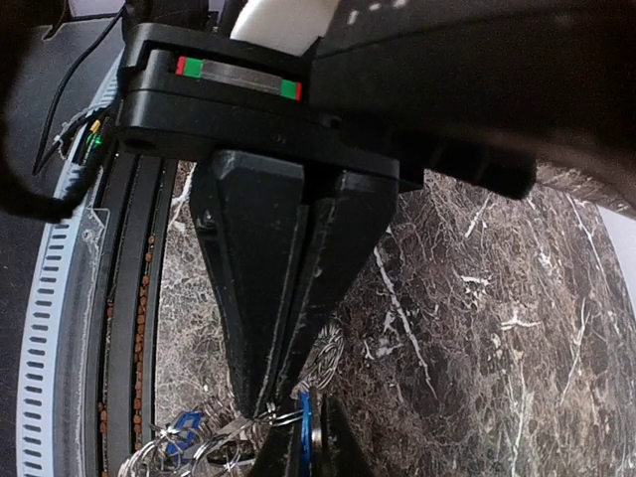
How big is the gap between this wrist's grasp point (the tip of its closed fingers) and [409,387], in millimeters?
217

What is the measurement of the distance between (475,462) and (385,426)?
10.8 cm

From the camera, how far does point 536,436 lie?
270 mm

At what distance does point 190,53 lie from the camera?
0.065 meters

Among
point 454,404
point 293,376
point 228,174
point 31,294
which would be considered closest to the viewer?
point 228,174

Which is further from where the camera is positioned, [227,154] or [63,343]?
[63,343]

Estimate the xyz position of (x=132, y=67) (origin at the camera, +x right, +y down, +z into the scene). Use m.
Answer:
(-0.038, -0.037, 0.060)

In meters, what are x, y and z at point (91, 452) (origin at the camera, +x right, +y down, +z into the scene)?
(-0.168, 0.166, 0.192)

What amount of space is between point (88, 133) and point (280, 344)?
365 millimetres

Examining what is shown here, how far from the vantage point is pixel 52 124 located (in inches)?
12.35

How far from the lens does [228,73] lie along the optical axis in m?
0.068

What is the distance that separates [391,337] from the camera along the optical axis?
11.53 inches

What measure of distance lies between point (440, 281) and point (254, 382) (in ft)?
0.935

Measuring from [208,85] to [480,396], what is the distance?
1.126ft

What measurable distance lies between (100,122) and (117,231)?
0.497ft

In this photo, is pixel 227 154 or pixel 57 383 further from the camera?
pixel 57 383

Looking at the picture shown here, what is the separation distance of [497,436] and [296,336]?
0.311m

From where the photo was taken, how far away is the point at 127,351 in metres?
0.238

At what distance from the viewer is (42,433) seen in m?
0.184

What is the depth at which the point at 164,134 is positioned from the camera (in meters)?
0.065

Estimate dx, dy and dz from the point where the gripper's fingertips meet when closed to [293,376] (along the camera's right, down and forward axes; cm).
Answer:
(-0.5, -1.2, 0.1)

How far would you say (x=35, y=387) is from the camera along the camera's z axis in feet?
0.654

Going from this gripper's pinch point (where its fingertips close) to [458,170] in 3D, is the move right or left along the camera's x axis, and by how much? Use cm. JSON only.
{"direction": "right", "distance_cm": 2.3}

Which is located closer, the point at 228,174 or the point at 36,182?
the point at 228,174

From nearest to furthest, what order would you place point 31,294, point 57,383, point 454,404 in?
point 57,383 → point 31,294 → point 454,404

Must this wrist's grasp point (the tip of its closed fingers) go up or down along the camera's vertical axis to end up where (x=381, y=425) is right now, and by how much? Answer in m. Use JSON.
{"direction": "down", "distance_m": 0.105}

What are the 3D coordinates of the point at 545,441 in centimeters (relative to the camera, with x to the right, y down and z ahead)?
(26.3, 22.4, 26.8)
